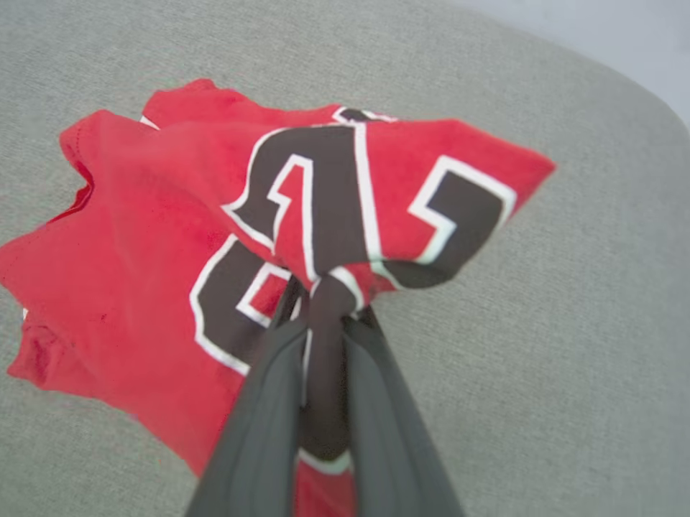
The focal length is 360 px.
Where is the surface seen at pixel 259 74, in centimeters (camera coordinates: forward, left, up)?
(24.3, 6.1, 13.2)

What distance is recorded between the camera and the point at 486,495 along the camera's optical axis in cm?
20.2

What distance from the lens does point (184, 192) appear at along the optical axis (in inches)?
4.79

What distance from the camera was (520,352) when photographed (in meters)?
0.23

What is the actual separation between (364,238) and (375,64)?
23.8 centimetres

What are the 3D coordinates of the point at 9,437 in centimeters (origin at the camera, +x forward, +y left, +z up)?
(16.9, 18.0, -9.7)

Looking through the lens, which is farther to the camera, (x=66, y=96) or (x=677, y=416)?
(x=677, y=416)

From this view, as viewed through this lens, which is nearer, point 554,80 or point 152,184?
point 152,184

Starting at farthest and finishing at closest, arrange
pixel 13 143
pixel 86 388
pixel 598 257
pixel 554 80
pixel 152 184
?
1. pixel 554 80
2. pixel 598 257
3. pixel 13 143
4. pixel 86 388
5. pixel 152 184

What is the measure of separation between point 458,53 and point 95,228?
0.969 ft

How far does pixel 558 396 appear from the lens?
0.22 m

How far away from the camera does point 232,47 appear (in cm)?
24.7

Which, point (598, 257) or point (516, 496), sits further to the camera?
point (598, 257)

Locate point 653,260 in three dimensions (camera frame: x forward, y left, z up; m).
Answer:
(0.269, -0.230, -0.001)

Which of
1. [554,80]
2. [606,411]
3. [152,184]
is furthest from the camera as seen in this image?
[554,80]

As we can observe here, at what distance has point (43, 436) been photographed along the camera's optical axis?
17.1 cm

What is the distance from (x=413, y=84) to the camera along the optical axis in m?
0.27

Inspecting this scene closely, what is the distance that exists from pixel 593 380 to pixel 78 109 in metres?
0.38

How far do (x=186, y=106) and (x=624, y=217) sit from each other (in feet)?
1.04

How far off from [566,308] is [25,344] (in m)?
0.32

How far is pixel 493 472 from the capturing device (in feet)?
0.67

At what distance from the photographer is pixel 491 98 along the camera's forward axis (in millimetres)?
281

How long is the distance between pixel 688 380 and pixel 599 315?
0.262 feet
